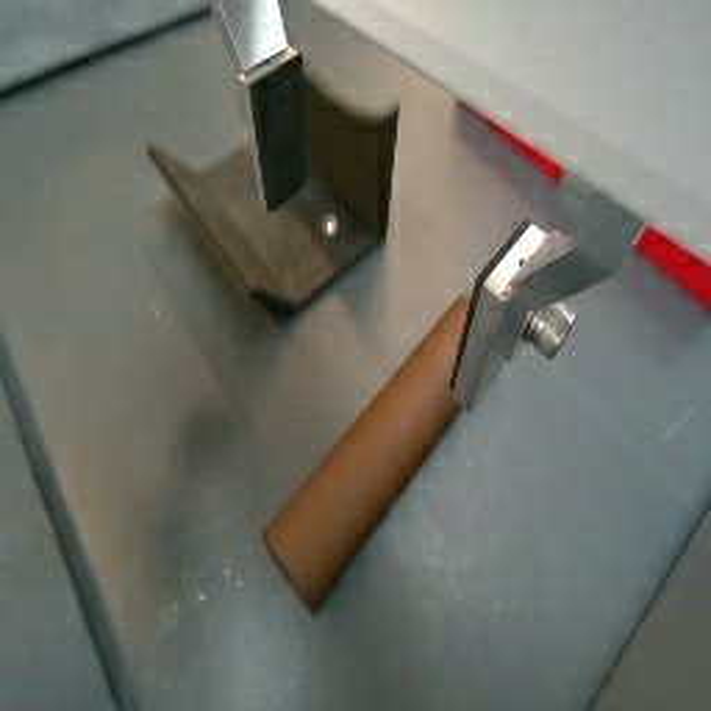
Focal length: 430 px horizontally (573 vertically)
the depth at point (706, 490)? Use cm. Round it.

about 22 cm

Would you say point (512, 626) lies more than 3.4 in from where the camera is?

yes

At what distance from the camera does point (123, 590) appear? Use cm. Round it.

about 20 cm

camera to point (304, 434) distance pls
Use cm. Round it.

about 23 cm

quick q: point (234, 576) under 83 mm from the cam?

no

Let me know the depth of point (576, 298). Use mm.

about 278 mm

